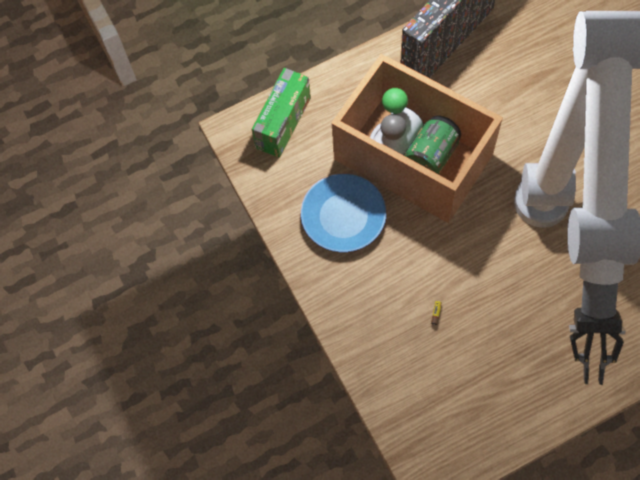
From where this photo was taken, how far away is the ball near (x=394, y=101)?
2.11 metres.

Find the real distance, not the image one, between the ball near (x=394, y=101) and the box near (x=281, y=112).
0.26 metres.

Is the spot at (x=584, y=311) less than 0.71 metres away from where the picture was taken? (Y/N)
N.

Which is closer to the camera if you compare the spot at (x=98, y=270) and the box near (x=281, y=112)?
The box near (x=281, y=112).

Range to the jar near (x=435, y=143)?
2.15 metres.

